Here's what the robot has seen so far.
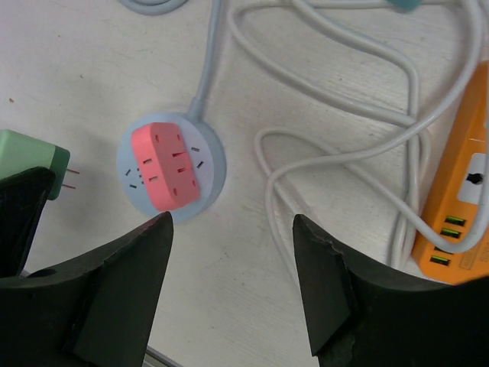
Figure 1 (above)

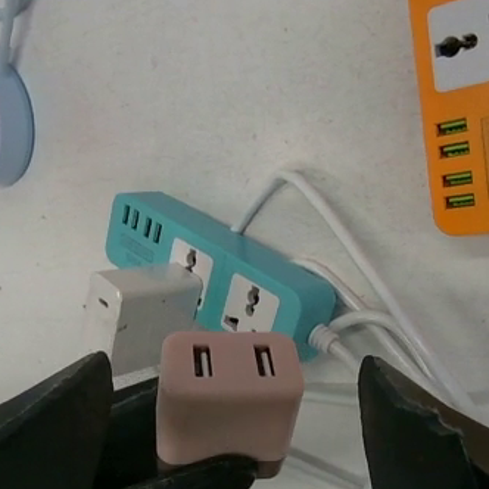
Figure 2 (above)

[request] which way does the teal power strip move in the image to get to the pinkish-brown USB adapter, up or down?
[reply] Down.
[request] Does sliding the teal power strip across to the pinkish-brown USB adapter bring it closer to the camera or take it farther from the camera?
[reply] Closer.
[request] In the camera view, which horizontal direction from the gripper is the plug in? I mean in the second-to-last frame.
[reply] Left.
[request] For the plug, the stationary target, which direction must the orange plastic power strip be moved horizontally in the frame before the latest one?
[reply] Left.
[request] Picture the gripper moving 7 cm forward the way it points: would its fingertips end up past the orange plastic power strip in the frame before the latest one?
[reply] Yep.
